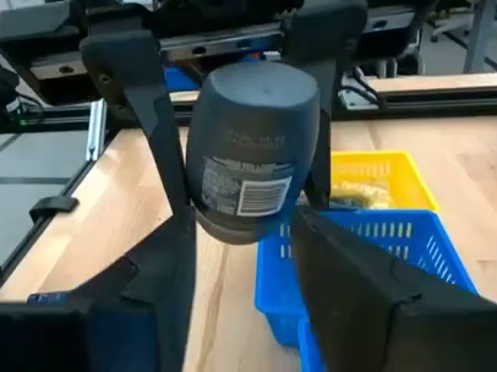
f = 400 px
Image up/down needed from the gripper's centerline for the blue bin at [404, 230]	Down
the blue bin at [404, 230] side relative to gripper (left/right)	Right
the blue bin at [404, 230] approach-axis distance ahead of gripper	20.9 centimetres
